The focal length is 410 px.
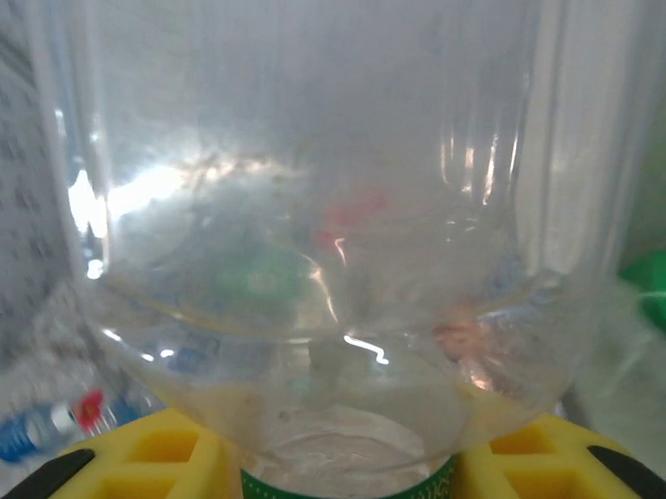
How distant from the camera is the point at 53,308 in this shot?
26.58 inches

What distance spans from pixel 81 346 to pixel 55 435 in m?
0.14

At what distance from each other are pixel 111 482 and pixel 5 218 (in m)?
0.81

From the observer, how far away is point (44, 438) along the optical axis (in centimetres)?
49.4

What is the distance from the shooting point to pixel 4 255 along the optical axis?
0.68 metres

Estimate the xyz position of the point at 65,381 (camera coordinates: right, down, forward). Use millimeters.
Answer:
(-388, 189, 580)

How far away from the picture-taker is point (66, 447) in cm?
51.6

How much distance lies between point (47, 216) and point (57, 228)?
28 mm

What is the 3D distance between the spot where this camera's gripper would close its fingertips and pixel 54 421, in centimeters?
56.0

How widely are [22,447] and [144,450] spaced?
57.5cm

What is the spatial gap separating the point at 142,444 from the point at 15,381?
734mm

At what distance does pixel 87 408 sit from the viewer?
0.47 meters

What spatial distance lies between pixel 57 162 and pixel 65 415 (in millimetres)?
468

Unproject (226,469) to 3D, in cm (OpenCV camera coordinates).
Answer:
(-1.7, 3.5, 6.4)

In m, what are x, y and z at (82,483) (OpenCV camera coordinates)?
(-0.035, 0.032, 0.055)

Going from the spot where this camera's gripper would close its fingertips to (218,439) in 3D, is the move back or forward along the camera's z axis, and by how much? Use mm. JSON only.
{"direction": "back", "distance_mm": 26}

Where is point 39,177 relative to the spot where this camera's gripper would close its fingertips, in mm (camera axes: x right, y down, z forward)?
(-527, -165, 623)

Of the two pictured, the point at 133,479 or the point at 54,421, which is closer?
the point at 133,479

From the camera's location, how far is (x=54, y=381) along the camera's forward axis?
1.926ft

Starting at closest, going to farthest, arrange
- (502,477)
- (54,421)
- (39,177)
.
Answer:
1. (502,477)
2. (54,421)
3. (39,177)

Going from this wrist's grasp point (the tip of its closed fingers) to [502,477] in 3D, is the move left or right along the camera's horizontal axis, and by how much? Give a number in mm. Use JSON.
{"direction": "right", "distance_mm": 22}

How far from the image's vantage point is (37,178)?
2.345 ft

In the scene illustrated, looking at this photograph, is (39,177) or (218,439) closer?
(218,439)

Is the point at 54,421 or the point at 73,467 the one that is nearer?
the point at 73,467

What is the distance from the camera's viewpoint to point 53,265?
0.75 metres

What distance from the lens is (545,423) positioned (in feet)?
0.23

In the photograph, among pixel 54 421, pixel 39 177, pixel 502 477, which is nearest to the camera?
pixel 502 477
